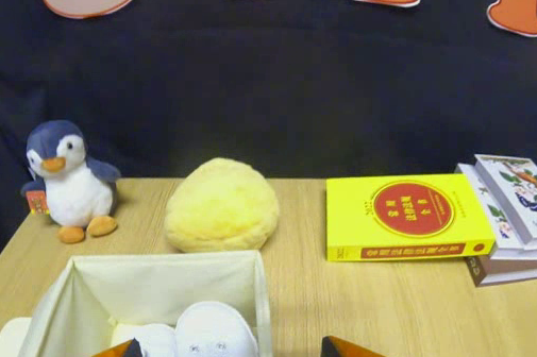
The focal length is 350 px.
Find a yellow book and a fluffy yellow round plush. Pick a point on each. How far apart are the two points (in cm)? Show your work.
Yellow book: pixel (405, 217), depth: about 48.3 cm
Fluffy yellow round plush: pixel (221, 206), depth: about 46.0 cm
Gap across the image: about 27.8 cm
Depth gap = 48.3 - 46.0 = 2.3 cm
Distance = sqrt(gap across the image^2 + depth gap^2) = sqrt(27.8^2 + 2.3^2) = 27.9 cm
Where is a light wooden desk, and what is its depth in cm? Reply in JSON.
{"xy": [474, 330], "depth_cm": 36.2}
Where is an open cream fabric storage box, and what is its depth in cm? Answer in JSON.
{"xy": [91, 298], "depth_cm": 34.7}
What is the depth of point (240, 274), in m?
0.318
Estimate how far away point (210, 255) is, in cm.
31.7
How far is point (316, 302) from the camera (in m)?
0.445
